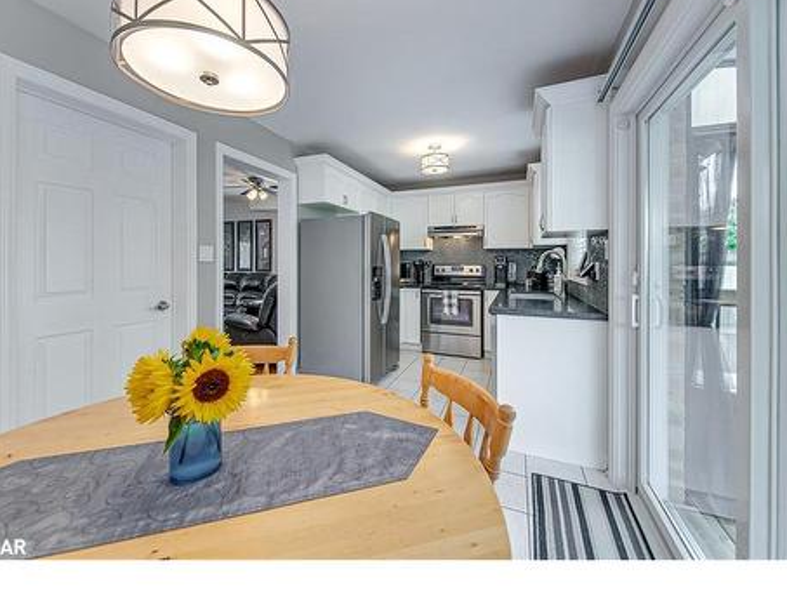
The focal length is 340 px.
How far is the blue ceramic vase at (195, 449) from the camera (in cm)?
71.0
